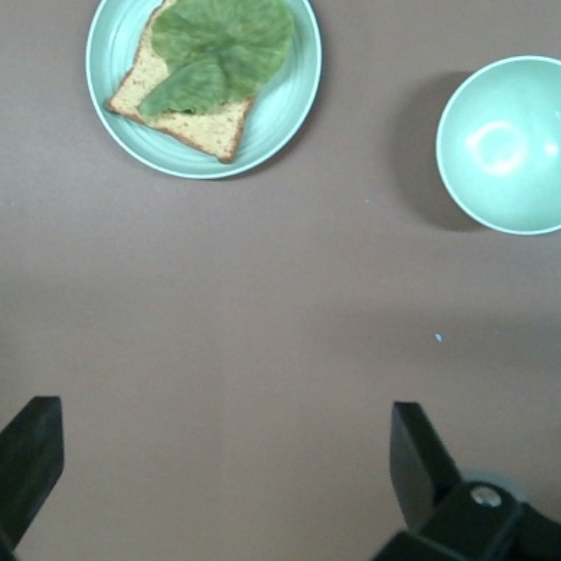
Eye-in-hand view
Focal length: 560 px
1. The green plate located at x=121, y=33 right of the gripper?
no
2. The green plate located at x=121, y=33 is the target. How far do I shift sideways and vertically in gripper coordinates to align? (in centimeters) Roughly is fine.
left 11 cm and up 20 cm
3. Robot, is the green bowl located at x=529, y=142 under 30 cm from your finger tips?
no
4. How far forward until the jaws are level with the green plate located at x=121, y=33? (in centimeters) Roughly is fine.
34 cm
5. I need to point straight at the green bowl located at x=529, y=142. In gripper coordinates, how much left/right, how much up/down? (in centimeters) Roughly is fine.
right 23 cm and up 10 cm
